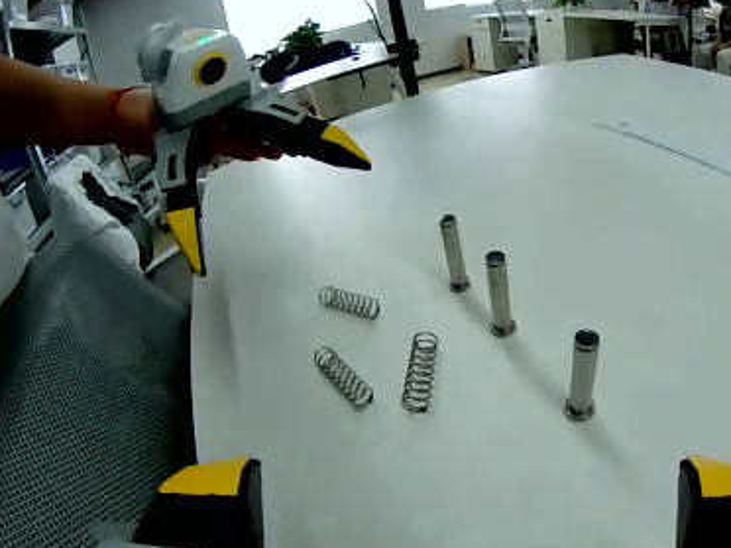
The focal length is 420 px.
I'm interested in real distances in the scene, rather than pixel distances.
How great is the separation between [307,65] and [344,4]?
2.506m

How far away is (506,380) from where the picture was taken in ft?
0.736

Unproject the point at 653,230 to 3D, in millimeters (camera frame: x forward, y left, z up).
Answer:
(287, -238, 38)

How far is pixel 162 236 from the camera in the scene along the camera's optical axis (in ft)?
9.149

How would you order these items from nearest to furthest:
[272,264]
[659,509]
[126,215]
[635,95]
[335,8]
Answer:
[659,509] → [272,264] → [635,95] → [126,215] → [335,8]

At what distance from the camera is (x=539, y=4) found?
4.309 metres

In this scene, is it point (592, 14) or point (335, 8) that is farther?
point (335, 8)

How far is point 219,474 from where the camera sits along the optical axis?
0.099m

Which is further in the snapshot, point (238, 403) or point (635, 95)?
point (635, 95)

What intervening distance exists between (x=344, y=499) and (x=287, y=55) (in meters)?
2.329

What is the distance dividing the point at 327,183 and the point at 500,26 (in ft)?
14.816

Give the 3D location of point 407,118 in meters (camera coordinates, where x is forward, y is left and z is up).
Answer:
(0.709, -0.066, 0.278)

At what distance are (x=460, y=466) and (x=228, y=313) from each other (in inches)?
9.89

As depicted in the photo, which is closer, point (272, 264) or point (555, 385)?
point (555, 385)

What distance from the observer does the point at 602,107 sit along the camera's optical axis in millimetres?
559

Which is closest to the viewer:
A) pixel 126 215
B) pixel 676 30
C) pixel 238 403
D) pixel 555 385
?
pixel 555 385

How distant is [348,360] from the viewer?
27.6 cm

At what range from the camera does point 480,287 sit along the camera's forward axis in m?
0.296

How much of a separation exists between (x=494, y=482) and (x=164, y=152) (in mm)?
306

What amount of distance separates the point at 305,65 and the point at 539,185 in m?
2.062

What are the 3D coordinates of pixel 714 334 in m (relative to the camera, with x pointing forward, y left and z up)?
(0.189, -0.213, -0.040)

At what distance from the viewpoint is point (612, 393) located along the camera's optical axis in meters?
0.191

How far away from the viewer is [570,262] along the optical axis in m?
0.287
